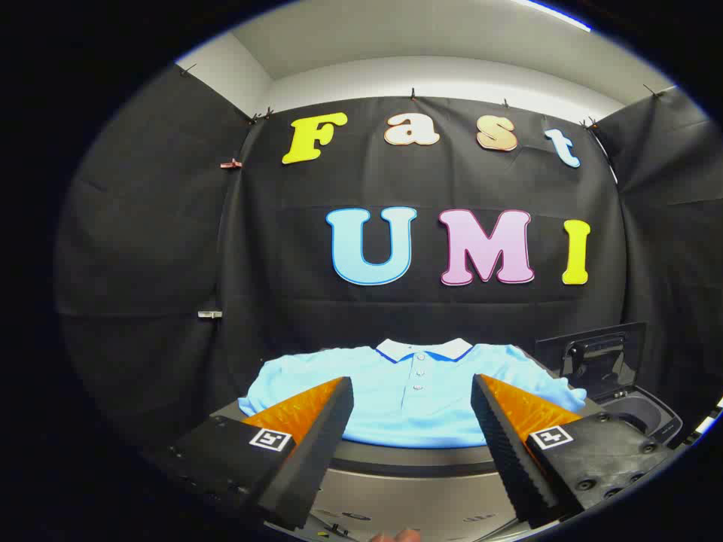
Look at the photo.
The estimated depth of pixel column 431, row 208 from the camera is 874 mm.
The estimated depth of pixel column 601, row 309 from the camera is 697 mm.
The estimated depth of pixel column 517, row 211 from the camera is 808 mm.
